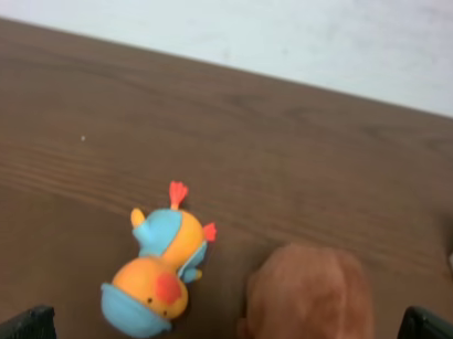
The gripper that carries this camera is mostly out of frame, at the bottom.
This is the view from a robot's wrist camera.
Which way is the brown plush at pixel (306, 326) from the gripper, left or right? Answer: right
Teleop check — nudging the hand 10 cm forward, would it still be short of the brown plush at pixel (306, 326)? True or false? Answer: False
